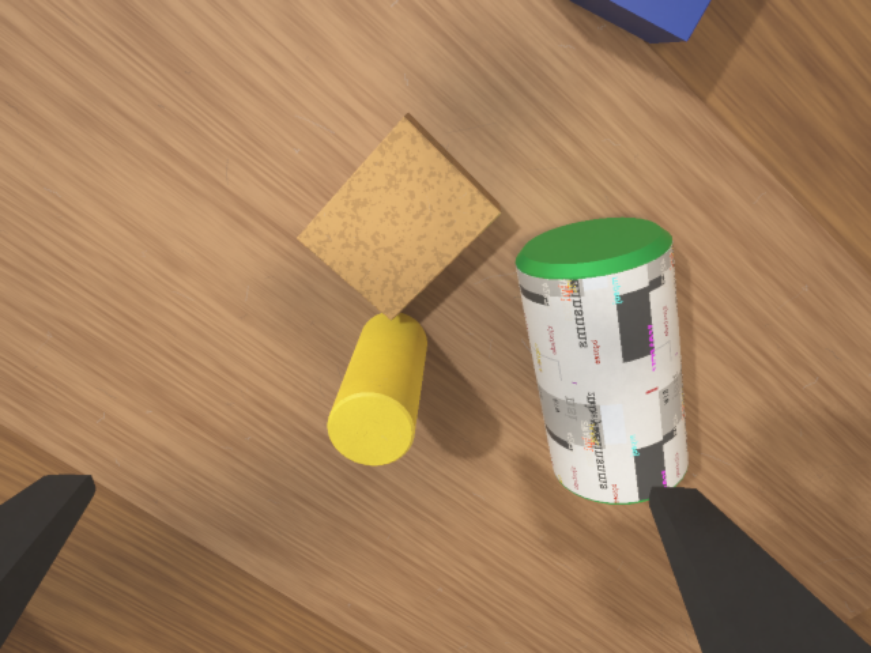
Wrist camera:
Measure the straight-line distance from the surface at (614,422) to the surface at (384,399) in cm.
10 centimetres
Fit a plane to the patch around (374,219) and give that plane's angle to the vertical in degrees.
90°
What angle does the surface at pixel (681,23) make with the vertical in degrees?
90°
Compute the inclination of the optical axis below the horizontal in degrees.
65°
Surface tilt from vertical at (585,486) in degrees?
52°
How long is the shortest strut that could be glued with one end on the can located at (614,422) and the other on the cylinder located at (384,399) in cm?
5 centimetres
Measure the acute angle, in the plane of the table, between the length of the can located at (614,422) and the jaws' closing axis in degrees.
76°
